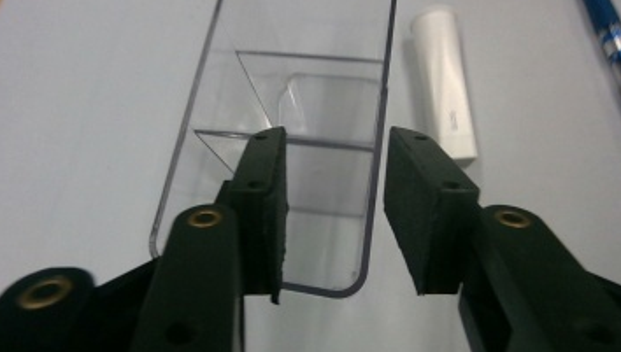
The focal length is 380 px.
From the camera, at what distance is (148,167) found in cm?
23.4

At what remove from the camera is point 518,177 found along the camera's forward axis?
0.201 m

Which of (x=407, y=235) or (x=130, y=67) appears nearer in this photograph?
(x=407, y=235)

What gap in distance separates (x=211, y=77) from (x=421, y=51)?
0.133 metres

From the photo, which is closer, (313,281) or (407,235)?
(407,235)

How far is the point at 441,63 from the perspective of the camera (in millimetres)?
203

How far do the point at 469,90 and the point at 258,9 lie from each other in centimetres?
15.0

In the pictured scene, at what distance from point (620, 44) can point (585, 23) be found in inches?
1.01

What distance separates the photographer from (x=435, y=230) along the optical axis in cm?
8.1

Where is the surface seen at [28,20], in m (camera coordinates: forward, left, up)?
(0.293, 0.220, 0.122)

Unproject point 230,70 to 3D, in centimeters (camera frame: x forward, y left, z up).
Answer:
(24.9, 5.2, 6.9)

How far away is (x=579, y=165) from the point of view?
19.9 centimetres

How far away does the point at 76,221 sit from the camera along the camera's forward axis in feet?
0.753

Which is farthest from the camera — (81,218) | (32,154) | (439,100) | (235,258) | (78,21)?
(78,21)

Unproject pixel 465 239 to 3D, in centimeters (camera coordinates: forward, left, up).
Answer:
(8.1, -3.3, -1.3)

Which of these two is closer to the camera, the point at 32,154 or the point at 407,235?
the point at 407,235

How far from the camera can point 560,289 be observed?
0.058 metres

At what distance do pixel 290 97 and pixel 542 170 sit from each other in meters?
0.148

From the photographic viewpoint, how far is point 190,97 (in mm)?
247

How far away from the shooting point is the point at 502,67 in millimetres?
222

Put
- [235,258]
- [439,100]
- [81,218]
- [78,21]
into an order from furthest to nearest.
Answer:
[78,21] > [81,218] > [439,100] > [235,258]

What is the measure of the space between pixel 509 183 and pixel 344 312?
0.110 m

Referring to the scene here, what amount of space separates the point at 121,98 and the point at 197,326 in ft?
0.794
